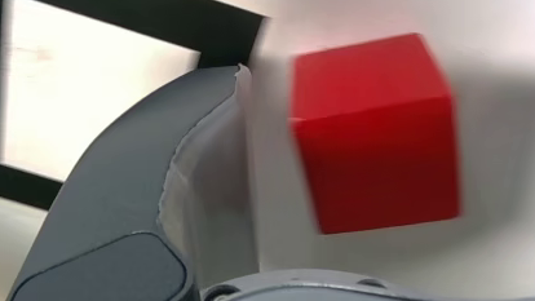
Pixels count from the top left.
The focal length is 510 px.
sensor-to-red cube at pixel [371, 103] distance (cm) = 12.2
the red cube at pixel [371, 103] grasp width (cm) = 3.7
length (the red cube at pixel [371, 103]) (cm) = 5.3
